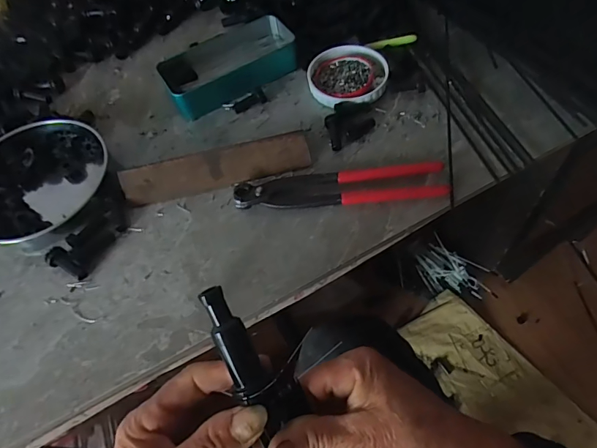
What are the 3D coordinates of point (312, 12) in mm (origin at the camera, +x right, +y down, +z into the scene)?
(19, -263, 530)

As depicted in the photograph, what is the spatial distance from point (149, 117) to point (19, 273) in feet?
0.683

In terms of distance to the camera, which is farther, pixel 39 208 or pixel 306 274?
pixel 39 208

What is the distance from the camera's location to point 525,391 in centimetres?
99.6

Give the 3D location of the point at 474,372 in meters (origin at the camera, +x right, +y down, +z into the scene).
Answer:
(0.444, 0.374, 1.040)

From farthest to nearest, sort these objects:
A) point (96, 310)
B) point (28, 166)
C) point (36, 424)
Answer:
point (28, 166) → point (96, 310) → point (36, 424)

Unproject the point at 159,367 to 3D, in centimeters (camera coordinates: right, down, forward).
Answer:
(-10.9, 11.4, 34.9)

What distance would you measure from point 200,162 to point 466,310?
0.914 meters

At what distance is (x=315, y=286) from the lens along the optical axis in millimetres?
384

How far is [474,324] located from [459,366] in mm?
118

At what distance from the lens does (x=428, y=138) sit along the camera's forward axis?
16.86 inches

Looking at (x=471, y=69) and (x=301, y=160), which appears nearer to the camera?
(x=301, y=160)

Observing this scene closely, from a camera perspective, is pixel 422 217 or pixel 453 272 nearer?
pixel 422 217

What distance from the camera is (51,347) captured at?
0.371 metres

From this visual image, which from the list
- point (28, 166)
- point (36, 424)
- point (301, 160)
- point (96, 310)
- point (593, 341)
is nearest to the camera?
point (36, 424)

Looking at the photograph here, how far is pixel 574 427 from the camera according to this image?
36.97 inches

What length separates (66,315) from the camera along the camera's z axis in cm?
38.5

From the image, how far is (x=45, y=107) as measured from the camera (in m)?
0.533

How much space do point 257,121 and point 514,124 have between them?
27.5cm

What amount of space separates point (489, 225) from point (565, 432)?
50.9cm

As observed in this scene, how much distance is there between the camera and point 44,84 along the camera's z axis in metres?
0.552

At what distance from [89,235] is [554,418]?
1062mm

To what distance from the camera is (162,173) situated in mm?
427
